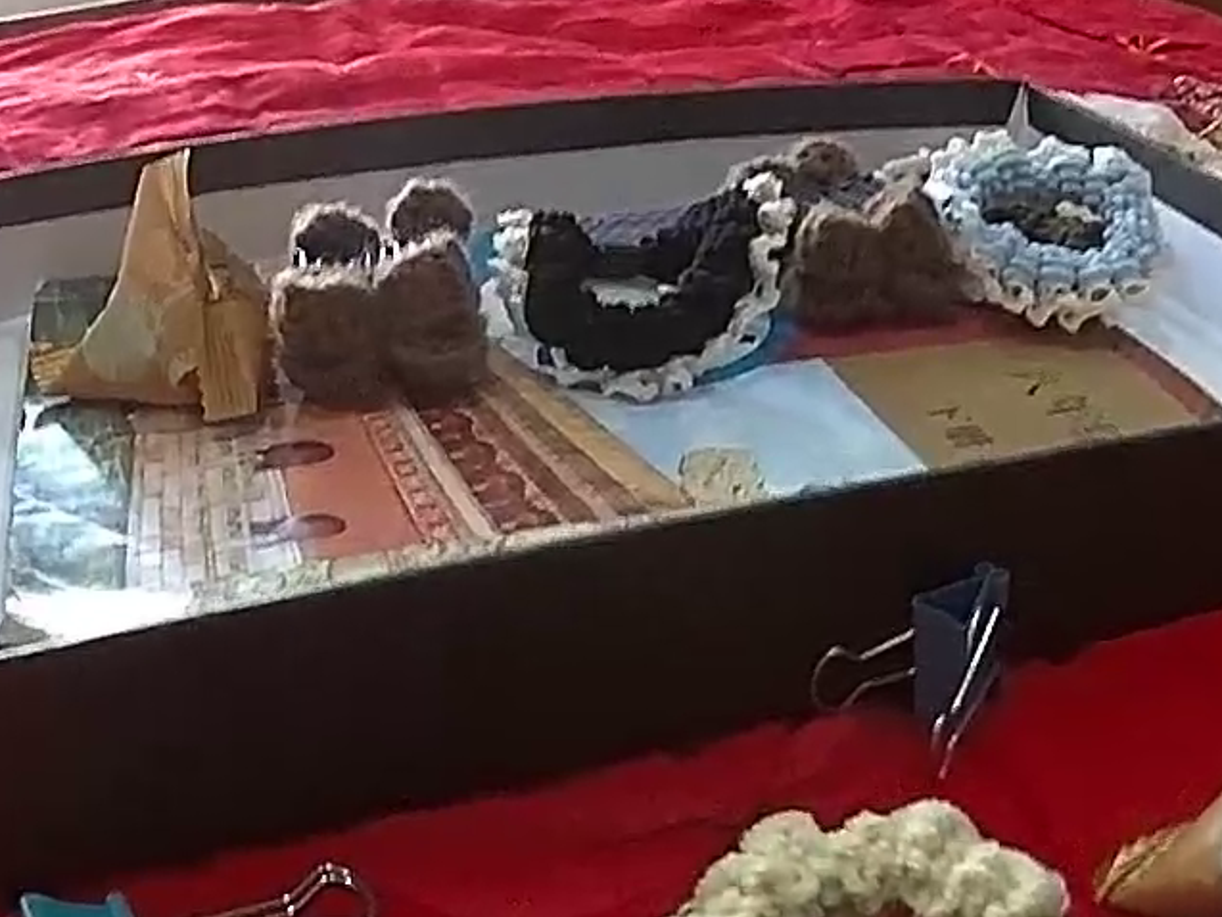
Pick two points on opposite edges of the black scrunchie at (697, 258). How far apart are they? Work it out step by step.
Real size ≈ 5.1 cm
Opposite edges: (522, 299), (754, 274)
Size in pixels = √((754 - 522)² + (299 - 274)²) = 233 px
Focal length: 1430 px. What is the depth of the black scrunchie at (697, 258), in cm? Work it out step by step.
Depth = focal length × real size / size in pixels = 1430 × 5.1 / 233 = 31.3 cm
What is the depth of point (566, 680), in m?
0.205
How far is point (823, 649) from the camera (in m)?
0.222
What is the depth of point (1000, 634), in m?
0.228
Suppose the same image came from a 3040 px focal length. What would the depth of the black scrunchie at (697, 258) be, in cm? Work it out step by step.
Depth = focal length × real size / size in pixels = 3040 × 5.1 / 233 = 66.5 cm
